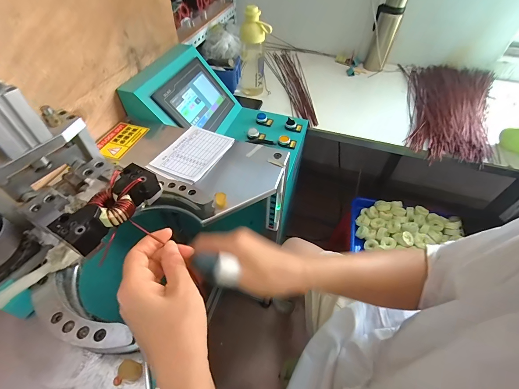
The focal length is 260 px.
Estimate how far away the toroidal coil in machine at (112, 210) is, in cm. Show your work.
Endpoints: (101, 190), (125, 221)
Real size ≈ 3.9 cm
Apparent size = sqrt((125 - 101)^2 + (221 - 190)^2) = 39 px
Depth = focal length * real size / apparent size = 260 * 3.9 / 39 = 26.0 cm
